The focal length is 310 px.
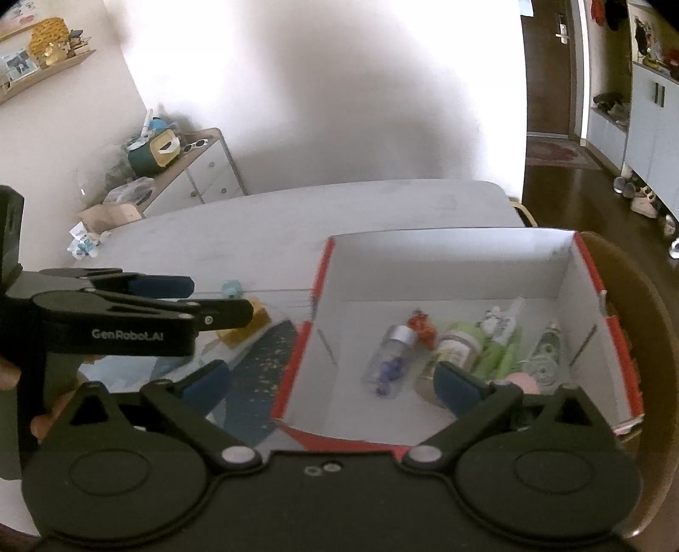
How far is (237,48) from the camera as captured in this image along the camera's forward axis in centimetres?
92.5

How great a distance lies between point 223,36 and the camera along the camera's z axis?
0.884 meters

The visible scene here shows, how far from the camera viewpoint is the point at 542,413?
64 mm

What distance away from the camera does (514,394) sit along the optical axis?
7.7cm

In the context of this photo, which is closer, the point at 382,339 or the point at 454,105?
the point at 382,339

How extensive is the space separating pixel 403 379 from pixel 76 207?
3.910ft

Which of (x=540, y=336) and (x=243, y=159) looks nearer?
(x=540, y=336)

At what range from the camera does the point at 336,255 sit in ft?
1.158

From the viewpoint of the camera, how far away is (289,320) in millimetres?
422

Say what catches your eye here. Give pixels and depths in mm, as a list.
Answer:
- green tube (500,350): 286 mm
- box (449,271): 345 mm
- squat jar (458,350): 280 mm
- silver cap (402,334): 322 mm

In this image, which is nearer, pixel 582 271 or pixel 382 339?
pixel 582 271

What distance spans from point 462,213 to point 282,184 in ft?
3.532

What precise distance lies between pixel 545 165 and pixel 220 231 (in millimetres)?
2337

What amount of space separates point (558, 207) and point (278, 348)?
195.8 centimetres

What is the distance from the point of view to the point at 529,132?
83.42 inches

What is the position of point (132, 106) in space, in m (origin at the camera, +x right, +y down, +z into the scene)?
(-0.914, -0.839, 1.050)

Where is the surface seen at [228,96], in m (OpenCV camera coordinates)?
(-0.435, -0.806, 1.091)

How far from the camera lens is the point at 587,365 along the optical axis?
221 mm
